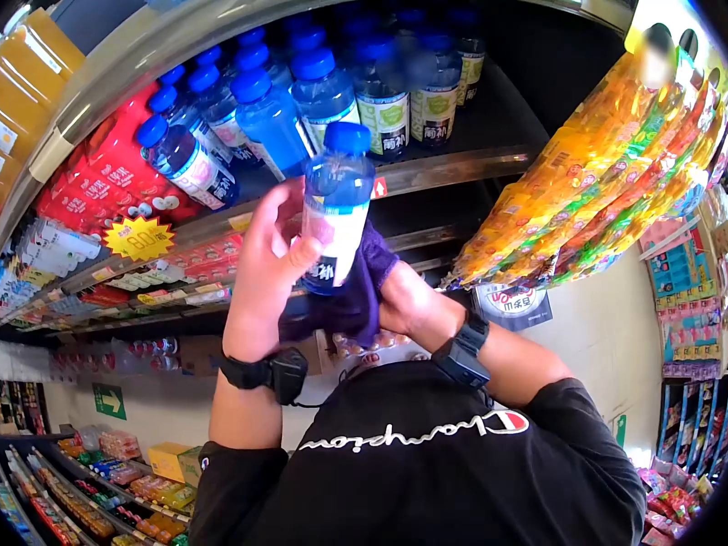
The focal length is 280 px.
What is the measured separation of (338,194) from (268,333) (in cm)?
15.4

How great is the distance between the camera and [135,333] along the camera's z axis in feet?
3.89

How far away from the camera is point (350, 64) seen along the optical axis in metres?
0.23

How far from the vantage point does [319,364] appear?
41.76 inches

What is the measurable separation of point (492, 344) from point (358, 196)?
0.727ft

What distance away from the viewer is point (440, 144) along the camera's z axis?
0.36 m

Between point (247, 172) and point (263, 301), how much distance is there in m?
0.27

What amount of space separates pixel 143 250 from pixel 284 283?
1.213ft

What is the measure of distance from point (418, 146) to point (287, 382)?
0.35 metres

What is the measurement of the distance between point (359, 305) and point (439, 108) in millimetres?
249

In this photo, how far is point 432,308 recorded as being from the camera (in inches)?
11.93

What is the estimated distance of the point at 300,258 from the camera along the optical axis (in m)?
0.22

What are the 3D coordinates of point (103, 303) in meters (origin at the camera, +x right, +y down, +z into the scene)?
(-0.858, 0.114, 0.614)

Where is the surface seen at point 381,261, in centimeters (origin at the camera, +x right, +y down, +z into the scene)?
(1.9, -1.2, 29.5)

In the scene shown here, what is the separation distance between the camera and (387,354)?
1328mm

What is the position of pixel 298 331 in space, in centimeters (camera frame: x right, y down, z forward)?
(-8.9, 8.0, 36.8)

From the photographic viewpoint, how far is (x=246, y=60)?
0.708 feet

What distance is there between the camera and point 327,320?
332 mm
